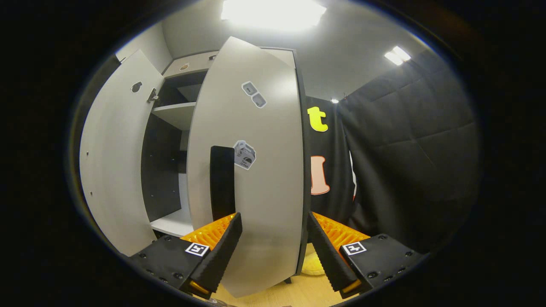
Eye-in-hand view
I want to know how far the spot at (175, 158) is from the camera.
53.7 cm

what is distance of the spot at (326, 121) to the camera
106.1 cm

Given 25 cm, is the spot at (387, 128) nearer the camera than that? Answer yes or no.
No

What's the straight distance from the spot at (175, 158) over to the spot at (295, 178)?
57.9 cm

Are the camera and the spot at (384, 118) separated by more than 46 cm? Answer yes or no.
Yes

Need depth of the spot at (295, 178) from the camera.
31.9 cm

